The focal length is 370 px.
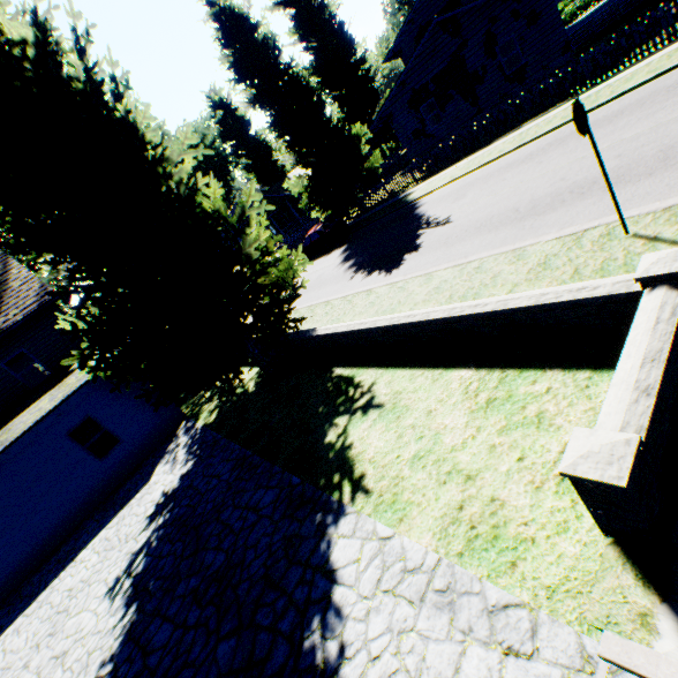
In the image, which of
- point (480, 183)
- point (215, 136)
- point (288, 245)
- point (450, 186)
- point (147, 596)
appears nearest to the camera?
point (147, 596)

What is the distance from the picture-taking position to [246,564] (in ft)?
19.2

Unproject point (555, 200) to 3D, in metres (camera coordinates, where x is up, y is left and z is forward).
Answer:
(3.44, -5.38, 9.06)

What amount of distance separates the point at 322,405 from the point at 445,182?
14.6 meters

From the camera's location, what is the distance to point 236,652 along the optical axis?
15.3ft

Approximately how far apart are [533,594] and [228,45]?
30034 mm

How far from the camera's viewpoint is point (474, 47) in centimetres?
2103

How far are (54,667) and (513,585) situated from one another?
881cm

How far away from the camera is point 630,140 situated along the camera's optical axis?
9.00 metres

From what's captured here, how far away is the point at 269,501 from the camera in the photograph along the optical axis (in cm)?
680

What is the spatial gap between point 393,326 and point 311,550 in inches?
167

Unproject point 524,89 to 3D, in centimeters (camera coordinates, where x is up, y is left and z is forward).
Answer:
(1453, -1082, 2139)

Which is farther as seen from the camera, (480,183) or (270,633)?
(480,183)

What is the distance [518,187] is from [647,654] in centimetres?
1185

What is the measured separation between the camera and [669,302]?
359cm

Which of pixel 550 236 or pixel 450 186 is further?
pixel 450 186

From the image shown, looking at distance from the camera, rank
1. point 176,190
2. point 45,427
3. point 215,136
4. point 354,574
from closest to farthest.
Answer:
1. point 354,574
2. point 176,190
3. point 45,427
4. point 215,136

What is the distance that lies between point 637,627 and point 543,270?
5644 mm

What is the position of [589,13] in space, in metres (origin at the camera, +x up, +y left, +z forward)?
(26.50, -20.48, 29.83)

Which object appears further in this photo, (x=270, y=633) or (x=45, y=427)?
(x=45, y=427)

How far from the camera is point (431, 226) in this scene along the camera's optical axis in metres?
14.1

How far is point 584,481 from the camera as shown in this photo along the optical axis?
273cm

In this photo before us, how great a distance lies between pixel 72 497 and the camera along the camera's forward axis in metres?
13.0
